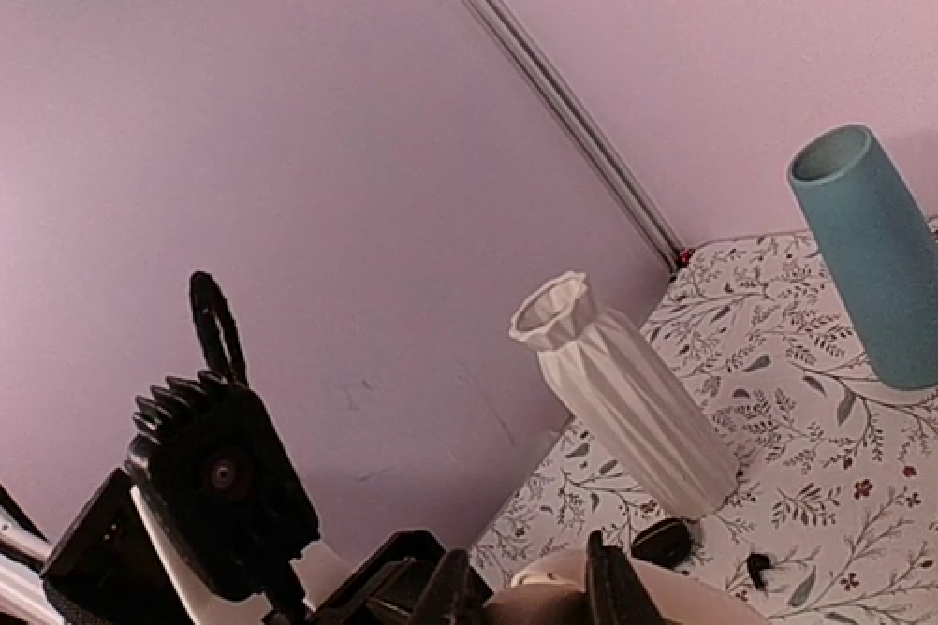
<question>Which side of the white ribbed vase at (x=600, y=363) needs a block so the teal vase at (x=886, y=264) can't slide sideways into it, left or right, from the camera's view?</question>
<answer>Right</answer>
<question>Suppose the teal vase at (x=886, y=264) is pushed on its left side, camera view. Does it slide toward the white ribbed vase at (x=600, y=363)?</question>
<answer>No</answer>
